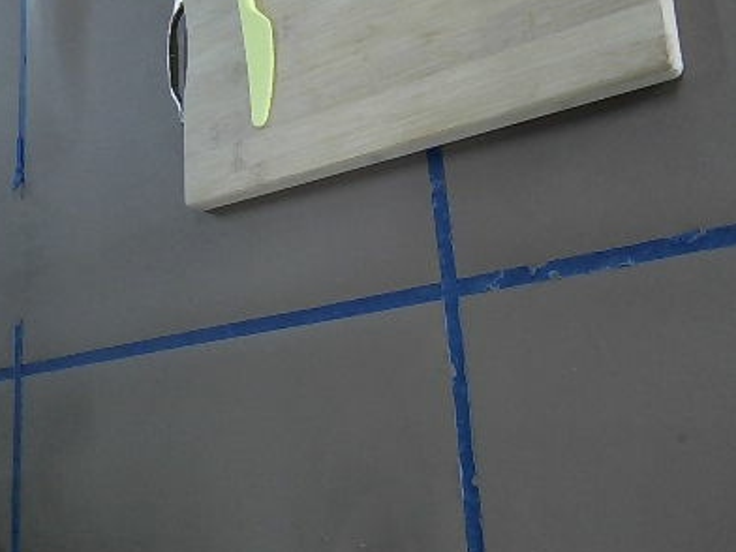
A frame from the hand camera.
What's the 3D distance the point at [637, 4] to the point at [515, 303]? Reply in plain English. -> My estimate is 161 mm.
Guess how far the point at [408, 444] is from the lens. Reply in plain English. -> Roughly 486 mm.
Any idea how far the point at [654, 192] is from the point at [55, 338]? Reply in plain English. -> My estimate is 473 mm.
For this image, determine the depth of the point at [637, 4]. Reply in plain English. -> I'd estimate 420 mm.
